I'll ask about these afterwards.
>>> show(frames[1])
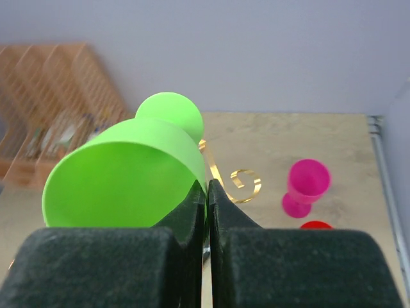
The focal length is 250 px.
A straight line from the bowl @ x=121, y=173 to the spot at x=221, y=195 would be 8 cm long.
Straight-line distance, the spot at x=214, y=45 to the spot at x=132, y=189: 54 cm.
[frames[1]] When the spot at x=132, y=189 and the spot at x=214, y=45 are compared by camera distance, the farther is the spot at x=214, y=45.
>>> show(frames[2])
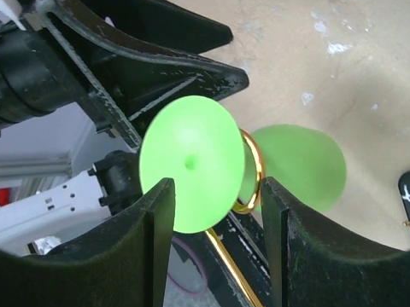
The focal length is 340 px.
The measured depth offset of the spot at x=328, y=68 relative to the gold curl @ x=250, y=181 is 24 cm.
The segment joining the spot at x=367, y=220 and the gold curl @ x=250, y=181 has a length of 29 cm.
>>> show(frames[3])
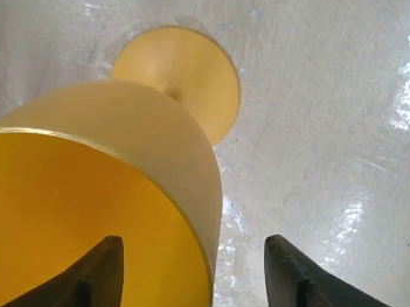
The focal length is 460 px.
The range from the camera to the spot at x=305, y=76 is 25 cm.
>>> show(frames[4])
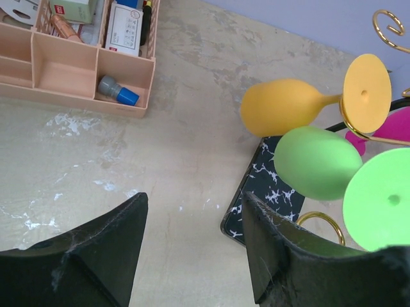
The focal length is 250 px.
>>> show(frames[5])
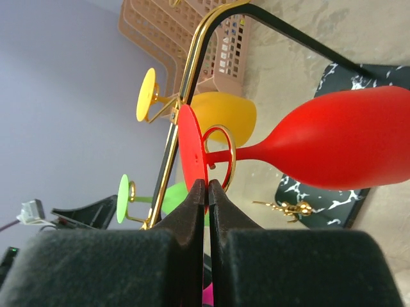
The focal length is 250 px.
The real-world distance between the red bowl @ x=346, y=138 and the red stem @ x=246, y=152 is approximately 6 cm.
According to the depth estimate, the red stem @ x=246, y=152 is 17 cm from the camera.
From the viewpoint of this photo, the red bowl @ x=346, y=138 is 15 cm away.
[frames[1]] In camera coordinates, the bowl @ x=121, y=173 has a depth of 17 cm.
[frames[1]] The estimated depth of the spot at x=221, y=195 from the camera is 12 cm.
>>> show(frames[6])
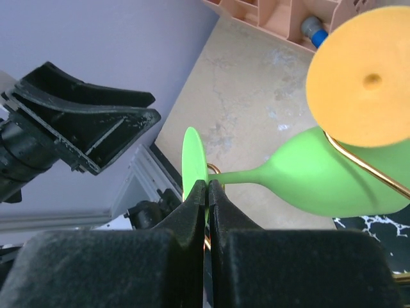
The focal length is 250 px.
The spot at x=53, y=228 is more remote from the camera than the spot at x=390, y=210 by 55 cm.
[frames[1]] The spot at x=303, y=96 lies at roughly 73 cm from the camera.
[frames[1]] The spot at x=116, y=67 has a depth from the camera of 72 cm.
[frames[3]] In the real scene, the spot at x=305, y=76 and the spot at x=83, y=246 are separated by 15 cm, point to point.
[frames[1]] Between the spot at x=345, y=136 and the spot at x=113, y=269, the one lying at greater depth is the spot at x=345, y=136.
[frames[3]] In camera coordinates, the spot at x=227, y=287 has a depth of 31 cm.
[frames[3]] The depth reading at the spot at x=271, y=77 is 25 cm.
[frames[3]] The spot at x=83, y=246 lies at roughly 17 cm from the camera.
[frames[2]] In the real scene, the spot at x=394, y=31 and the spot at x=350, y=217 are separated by 22 cm, point to point.
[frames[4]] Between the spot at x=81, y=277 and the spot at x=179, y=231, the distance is 37 cm.
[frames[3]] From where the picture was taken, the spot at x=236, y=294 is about 31 cm away.
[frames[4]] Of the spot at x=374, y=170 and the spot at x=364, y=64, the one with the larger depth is the spot at x=364, y=64.
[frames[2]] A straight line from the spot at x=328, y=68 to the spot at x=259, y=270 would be 30 cm long.
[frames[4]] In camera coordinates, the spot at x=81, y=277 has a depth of 7 cm.
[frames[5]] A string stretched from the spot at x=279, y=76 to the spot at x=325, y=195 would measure 28 cm.
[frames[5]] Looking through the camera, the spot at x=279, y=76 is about 53 cm away.
